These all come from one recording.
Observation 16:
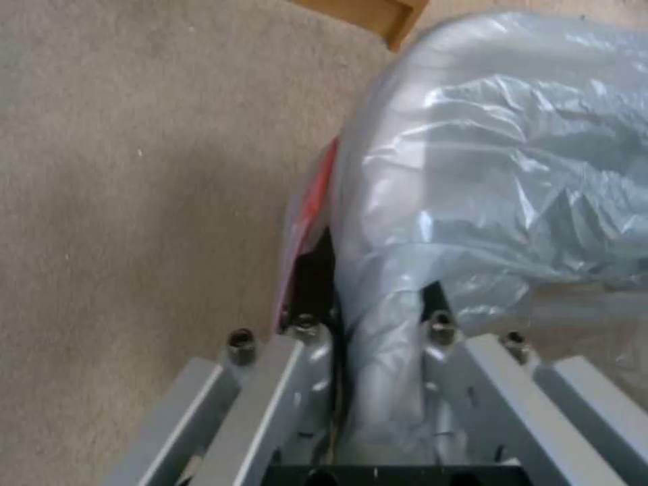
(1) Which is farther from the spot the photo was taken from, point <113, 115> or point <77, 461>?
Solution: Point <113, 115>.
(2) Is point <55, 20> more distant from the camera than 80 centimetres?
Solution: No.
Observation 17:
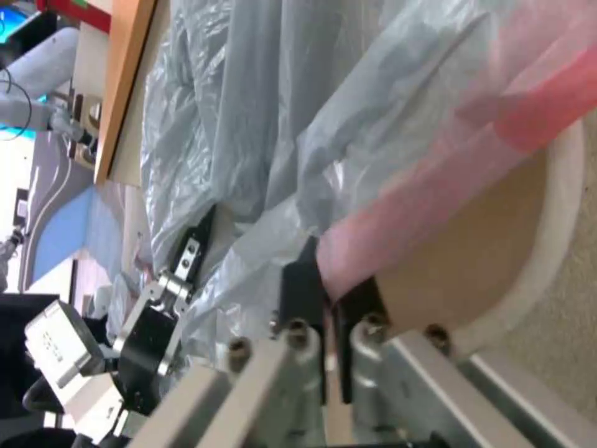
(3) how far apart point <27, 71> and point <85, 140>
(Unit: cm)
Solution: 42.1 centimetres.
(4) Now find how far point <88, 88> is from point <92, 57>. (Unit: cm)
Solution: 8.5 centimetres.
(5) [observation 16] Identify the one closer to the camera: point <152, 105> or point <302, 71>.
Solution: Point <152, 105>.
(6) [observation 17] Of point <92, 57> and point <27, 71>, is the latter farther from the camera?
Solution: Yes.
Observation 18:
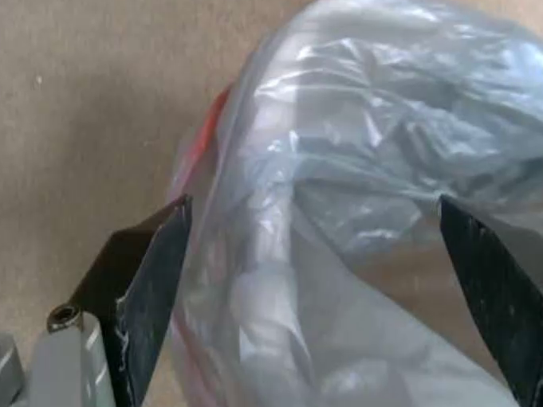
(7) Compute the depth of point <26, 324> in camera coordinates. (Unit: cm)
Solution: 31.9 centimetres.
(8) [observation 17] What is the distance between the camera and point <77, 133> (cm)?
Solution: 165.4 centimetres.
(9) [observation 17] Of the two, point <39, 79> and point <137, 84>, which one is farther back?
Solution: Point <39, 79>.
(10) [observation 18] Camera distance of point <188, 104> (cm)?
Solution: 40.6 centimetres.
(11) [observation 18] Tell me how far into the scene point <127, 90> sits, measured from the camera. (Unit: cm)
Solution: 38.8 centimetres.
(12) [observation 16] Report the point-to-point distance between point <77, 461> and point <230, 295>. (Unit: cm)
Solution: 14.3 centimetres.
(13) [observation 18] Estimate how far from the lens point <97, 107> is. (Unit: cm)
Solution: 37.4 centimetres.
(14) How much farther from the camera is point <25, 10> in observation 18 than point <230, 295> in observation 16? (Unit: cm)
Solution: 7.1 centimetres.
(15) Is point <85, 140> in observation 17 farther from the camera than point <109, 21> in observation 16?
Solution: Yes.
